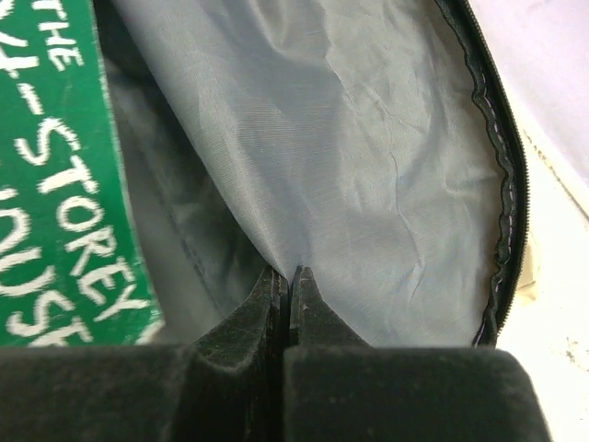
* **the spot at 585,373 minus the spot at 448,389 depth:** 33.9 cm.
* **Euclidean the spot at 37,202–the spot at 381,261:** 13.0 cm.
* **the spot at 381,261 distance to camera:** 17.7 cm.
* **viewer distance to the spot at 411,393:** 3.1 cm.
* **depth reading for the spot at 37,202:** 10.1 cm.
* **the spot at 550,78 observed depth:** 34.6 cm.
